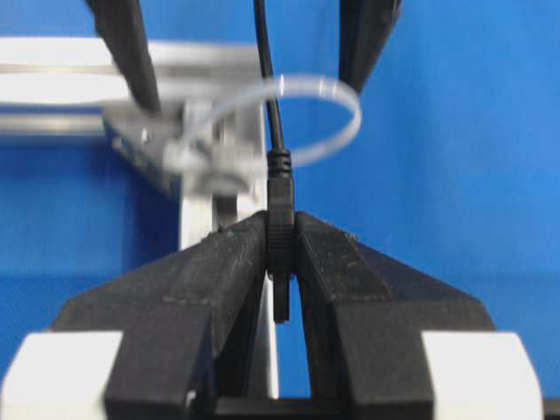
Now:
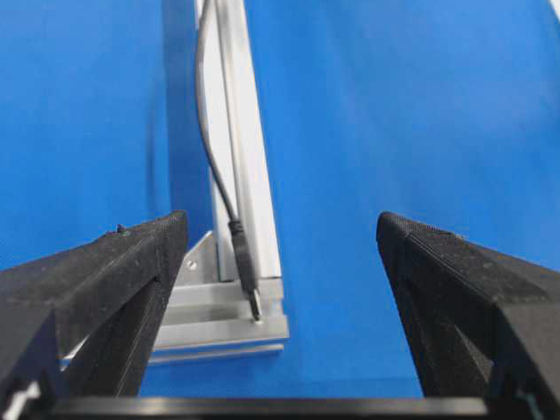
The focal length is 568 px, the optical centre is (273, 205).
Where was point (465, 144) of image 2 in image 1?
out of view
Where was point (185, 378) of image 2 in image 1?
out of view
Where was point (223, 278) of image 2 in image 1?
out of view
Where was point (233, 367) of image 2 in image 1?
out of view
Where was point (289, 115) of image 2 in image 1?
out of view
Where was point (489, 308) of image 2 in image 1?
on the gripper
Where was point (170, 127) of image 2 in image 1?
out of view
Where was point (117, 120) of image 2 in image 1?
out of view
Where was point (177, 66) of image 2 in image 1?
out of view
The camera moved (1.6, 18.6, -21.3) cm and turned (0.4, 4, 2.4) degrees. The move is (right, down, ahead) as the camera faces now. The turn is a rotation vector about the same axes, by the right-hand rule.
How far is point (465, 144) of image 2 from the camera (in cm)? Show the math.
In image 1: out of view, so can't triangulate
Estimated depth ≈ 37.6 cm
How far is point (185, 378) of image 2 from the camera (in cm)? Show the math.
In image 1: out of view, so can't triangulate
Estimated depth ≈ 27.5 cm
